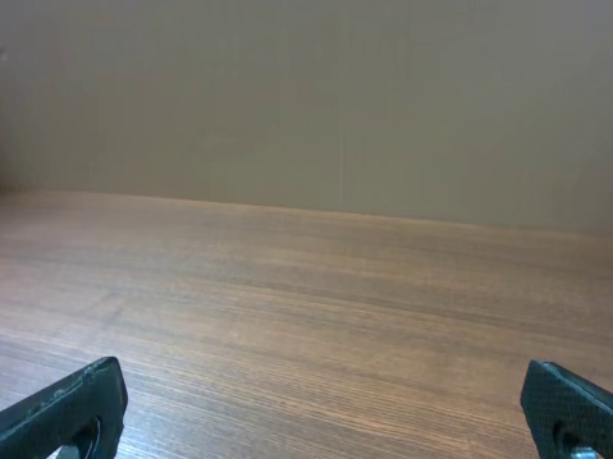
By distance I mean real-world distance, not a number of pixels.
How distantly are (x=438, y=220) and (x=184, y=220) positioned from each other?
1.298 feet

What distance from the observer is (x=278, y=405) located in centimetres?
32.5

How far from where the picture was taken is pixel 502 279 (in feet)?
1.493

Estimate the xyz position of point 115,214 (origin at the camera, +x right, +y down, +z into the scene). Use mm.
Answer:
(-323, -26, 727)

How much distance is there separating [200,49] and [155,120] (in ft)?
0.509

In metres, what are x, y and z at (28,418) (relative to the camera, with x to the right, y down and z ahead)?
(-0.044, 0.030, 0.068)

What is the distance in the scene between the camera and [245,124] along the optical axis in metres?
0.656

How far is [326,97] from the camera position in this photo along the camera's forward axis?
1.935 ft

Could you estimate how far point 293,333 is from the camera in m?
0.402

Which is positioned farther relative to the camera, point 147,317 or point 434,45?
point 434,45

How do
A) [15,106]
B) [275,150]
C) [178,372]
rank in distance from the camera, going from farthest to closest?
[15,106] > [275,150] > [178,372]

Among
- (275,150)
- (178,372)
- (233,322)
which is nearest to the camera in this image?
(178,372)

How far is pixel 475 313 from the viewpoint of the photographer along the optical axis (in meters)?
0.405

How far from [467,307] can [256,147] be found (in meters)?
0.410

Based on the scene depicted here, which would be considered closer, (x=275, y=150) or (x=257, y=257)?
(x=257, y=257)

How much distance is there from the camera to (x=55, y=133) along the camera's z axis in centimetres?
80.9

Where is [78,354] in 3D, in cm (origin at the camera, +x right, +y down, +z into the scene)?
(-21.2, 11.7, 40.0)

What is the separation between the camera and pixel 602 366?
329 millimetres

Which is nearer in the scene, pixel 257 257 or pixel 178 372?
pixel 178 372

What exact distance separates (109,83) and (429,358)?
0.667 meters

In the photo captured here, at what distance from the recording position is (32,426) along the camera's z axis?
0.224 ft

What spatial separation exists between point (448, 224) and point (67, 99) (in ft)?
2.265

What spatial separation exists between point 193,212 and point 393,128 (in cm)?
35.2
